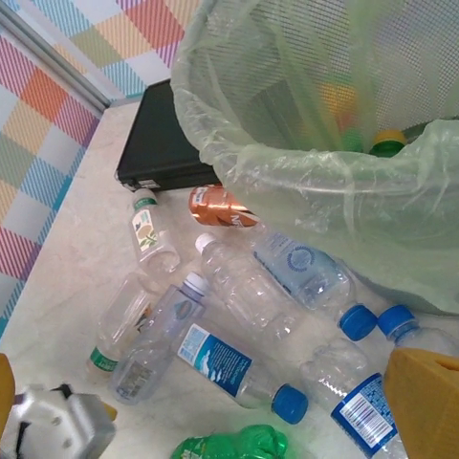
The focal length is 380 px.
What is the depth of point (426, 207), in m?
0.12
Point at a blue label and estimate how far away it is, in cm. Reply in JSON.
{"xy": [362, 413], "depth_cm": 29.7}
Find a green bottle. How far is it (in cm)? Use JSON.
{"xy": [256, 442], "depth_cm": 33.9}
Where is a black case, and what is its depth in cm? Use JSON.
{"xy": [159, 160], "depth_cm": 57.8}
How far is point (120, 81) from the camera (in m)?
0.85
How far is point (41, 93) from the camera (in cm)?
83.3
